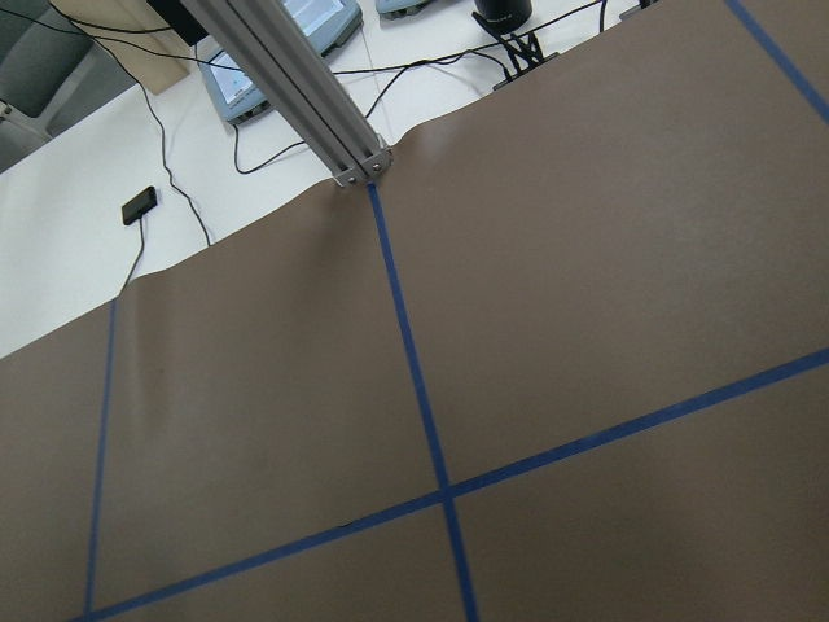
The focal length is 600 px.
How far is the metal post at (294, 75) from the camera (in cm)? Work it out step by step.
True size ≈ 6.3 cm
Opposite edges: (268, 98), (318, 55)
Apparent size = √((318 − 268)² + (98 − 55)²) = 66 px
Depth = focal length × true size / apparent size = 600 × 6.3 / 66 = 57.3 cm
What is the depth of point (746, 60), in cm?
53.6
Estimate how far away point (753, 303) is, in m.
0.448
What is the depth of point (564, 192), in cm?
56.3
